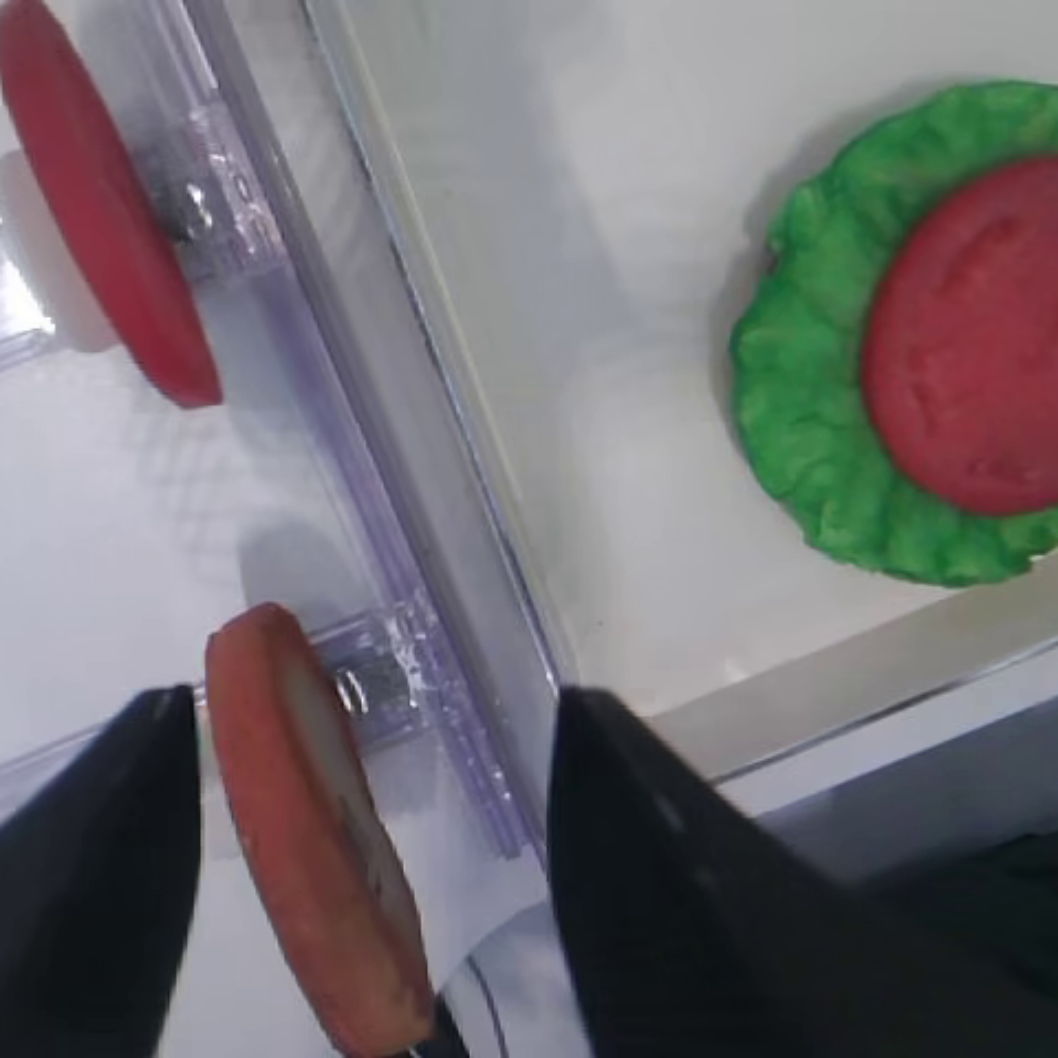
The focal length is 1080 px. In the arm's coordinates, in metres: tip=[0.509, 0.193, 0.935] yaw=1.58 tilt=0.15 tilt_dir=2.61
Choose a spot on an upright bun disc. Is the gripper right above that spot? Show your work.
Upright bun disc: pixel (314, 827)
Going straight down, the gripper lands at: (320, 445)
Gap right in the picture ≈ -0.006 m
Gap up in the picture ≈ -0.052 m
Picture right, in the arm's axes = (cos(yaw), sin(yaw)) = (cos(1.58), sin(1.58)) = (-0.009, 1.000)
Picture up, in the arm's axes = (-sin(yaw), cos(yaw)) = (-1.000, -0.009)
Move = gap right * picture right + gap up * picture up = -0.006 * (-0.009, 1.000) + (-0.052) * (-1.000, -0.009) = (0.052, -0.006) m
New position = tip + move = (0.509, 0.193) + (0.052, -0.006) = (0.561, 0.187) m
Length of the move = sqrt(0.052^2 + (-0.006)^2) = 0.052 m
Lined up (within 0.02 m)? 0.052 >= 0.02, so no
